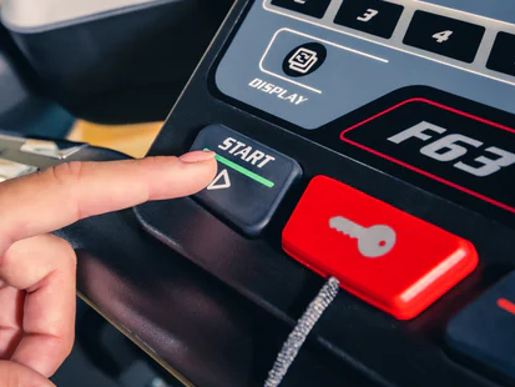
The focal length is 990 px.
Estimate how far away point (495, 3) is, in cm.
30.2
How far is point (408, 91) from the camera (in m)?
0.304
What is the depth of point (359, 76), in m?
0.316
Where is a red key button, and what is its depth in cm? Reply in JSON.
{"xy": [375, 249], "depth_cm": 27.2}
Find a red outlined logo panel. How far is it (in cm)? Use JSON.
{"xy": [464, 151], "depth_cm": 28.5}
